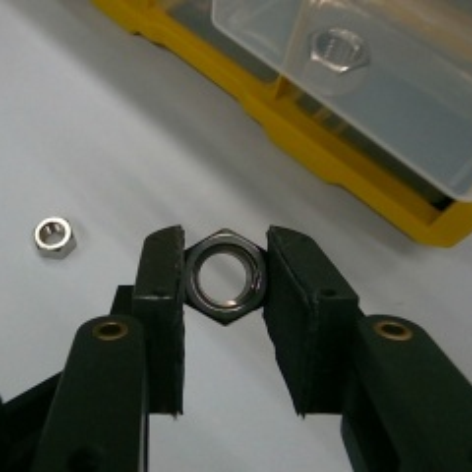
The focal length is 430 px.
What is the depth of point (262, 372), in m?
0.22
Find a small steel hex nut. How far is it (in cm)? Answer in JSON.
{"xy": [54, 236], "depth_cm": 24.9}
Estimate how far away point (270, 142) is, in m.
0.29
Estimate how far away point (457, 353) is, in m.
0.23
